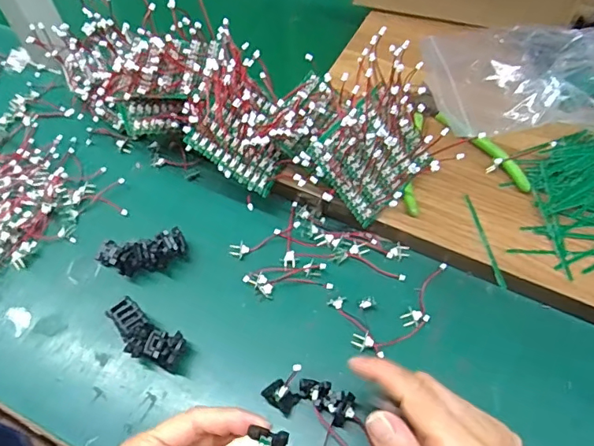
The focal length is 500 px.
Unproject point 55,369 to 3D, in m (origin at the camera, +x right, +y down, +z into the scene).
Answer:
(-0.189, 0.115, 0.388)

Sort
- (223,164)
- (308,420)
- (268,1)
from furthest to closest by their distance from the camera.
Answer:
(268,1)
(223,164)
(308,420)

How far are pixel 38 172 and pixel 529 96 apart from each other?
0.460 metres

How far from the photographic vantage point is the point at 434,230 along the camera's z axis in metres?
0.412

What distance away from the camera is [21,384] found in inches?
15.13

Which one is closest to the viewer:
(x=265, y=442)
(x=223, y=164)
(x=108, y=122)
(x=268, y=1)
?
(x=265, y=442)

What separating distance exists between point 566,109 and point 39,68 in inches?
21.93

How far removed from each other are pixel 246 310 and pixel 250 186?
0.344ft

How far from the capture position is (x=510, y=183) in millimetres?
426

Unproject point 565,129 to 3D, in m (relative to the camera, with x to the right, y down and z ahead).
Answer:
(0.244, -0.085, 0.450)

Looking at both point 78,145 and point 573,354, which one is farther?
point 78,145

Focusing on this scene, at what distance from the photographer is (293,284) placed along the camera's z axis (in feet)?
1.355

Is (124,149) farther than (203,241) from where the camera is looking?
Yes

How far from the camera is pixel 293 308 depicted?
0.403 metres

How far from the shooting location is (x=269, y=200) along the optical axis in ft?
1.507

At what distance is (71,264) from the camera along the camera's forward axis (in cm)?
43.9

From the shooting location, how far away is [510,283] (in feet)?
1.259

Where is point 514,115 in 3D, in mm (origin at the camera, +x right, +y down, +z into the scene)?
(186, -92, 424)

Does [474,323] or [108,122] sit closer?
[474,323]

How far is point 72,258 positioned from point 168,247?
0.097 m

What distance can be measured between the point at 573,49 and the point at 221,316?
15.34 inches

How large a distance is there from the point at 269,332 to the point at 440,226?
0.166 metres

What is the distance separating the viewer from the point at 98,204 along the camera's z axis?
466 millimetres
